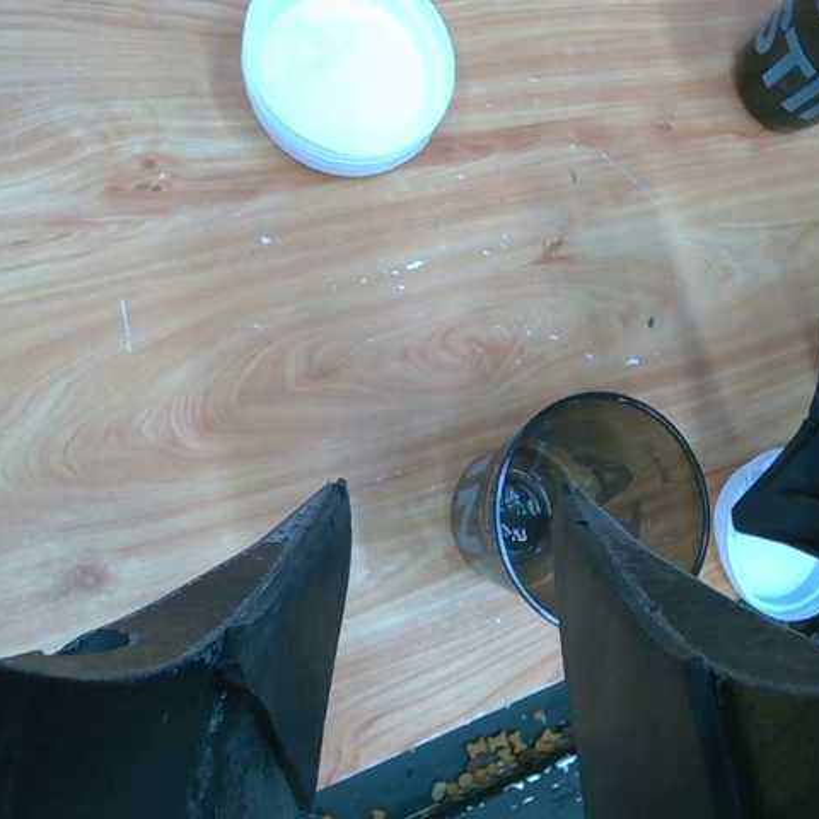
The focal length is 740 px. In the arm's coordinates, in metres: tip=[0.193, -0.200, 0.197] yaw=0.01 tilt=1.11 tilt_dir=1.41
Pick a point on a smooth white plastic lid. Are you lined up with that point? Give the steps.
Smooth white plastic lid: pixel (347, 60)
Where the gripper would land, going straight down: (314, 531)
Gap right in the image: about 0.000 m
Gap up in the image: about 0.207 m
Image right, in the arm's axes = (cos(yaw), sin(yaw)) = (cos(0.01), sin(0.01)) = (1.000, 0.010)
Image up, in the arm's axes = (-sin(yaw), cos(yaw)) = (-0.010, 1.000)
Move = gap right * image right + gap up * image up = 0.000 * (1.000, 0.010) + 0.207 * (-0.010, 1.000) = (-0.002, 0.207) m
Goal = tip + move = (0.193, -0.200) + (-0.002, 0.207) = (0.191, 0.007) m
Distance to move = sqrt((-0.002)^2 + 0.207^2) = 0.207 m
Lined up (within 0.02 m)? 0.207 >= 0.02, so no
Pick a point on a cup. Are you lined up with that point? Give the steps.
Cup: pixel (598, 444)
Where the gripper would land, going straight down: (314, 531)
Gap right in the image: about 0.106 m
Gap up in the image: about 0.036 m
Image right, in the arm's axes = (cos(yaw), sin(yaw)) = (cos(0.01), sin(0.01)) = (1.000, 0.010)
Image up, in the arm's axes = (-sin(yaw), cos(yaw)) = (-0.010, 1.000)
Move = gap right * image right + gap up * image up = 0.106 * (1.000, 0.010) + 0.036 * (-0.010, 1.000) = (0.106, 0.037) m
Goal = tip + move = (0.193, -0.200) + (0.106, 0.037) = (0.299, -0.163) m
Distance to move = sqrt(0.106^2 + 0.037^2) = 0.112 m
Lined up (within 0.02 m)? 0.112 >= 0.02, so no
